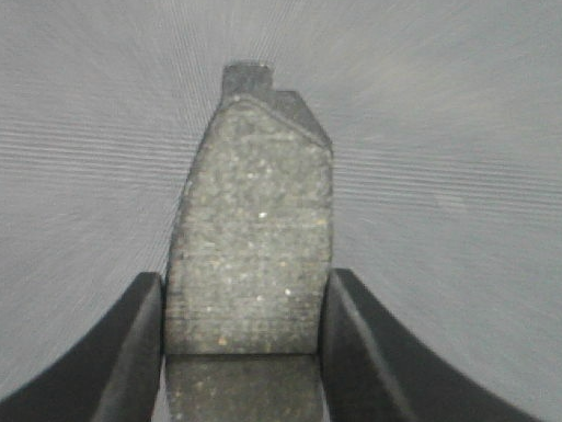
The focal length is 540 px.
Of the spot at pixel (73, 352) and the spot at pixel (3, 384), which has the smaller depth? The spot at pixel (73, 352).
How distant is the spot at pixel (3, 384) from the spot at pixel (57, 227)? 6.1 cm.
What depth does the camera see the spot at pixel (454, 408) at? 6.5 cm.
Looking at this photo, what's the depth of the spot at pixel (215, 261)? 11.4 cm.
